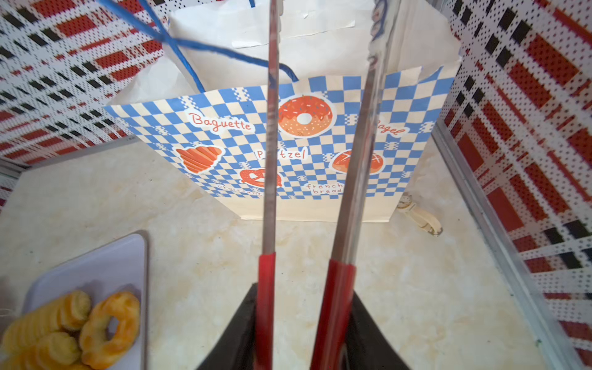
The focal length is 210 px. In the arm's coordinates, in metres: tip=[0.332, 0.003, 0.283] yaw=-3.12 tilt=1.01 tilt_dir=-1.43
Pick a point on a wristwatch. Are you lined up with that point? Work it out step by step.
Wristwatch: pixel (419, 217)
Going straight down, the gripper lands at: (297, 299)
Offset right in the image ≈ 0.156 m
Offset up in the image ≈ 0.118 m
Image right, in the arm's axes = (cos(yaw), sin(yaw)) = (cos(-3.12), sin(-3.12)) = (-1.000, -0.022)
Image up, in the arm's axes = (-sin(yaw), cos(yaw)) = (0.022, -1.000)
Move = offset right * image right + offset up * image up = 0.156 * (-1.000, -0.022) + 0.118 * (0.022, -1.000) = (-0.153, -0.121) m
New position = tip + move = (0.332, 0.003) + (-0.153, -0.121) = (0.179, -0.118) m
Length of the move = sqrt((-0.153)^2 + (-0.121)^2) = 0.195 m
Lined up (within 0.02 m)? 0.195 >= 0.02, so no
